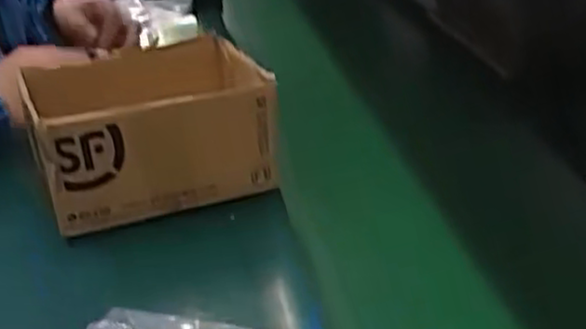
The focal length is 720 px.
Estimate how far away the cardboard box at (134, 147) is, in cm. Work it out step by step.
Endpoints: (31, 147), (276, 100)
Actual span: about 22.5 cm
Apparent span = sqrt((276 - 31)^2 + (147 - 100)^2) = 249 px
Distance = focal length * actual span / apparent span = 720 * 22.5 / 249 = 65.1 cm
